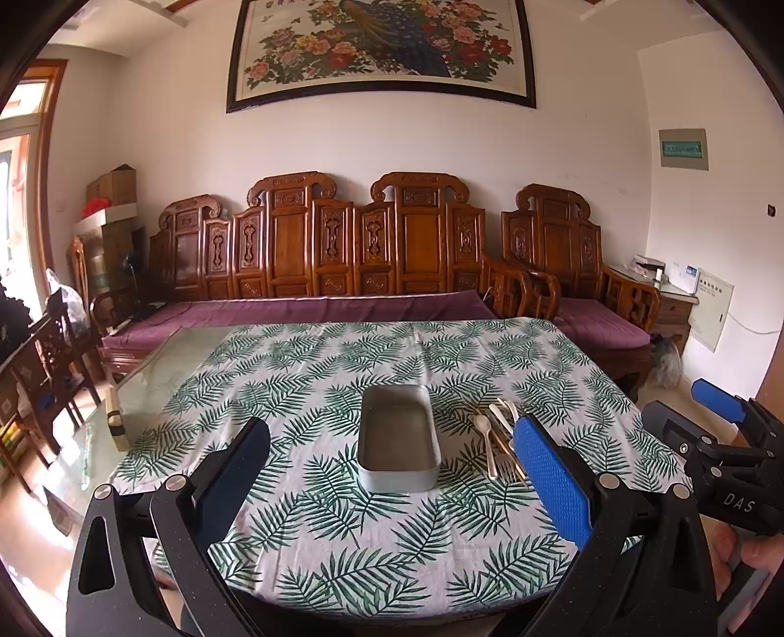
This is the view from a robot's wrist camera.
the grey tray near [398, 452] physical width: 14 centimeters
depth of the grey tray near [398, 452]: 48 centimeters
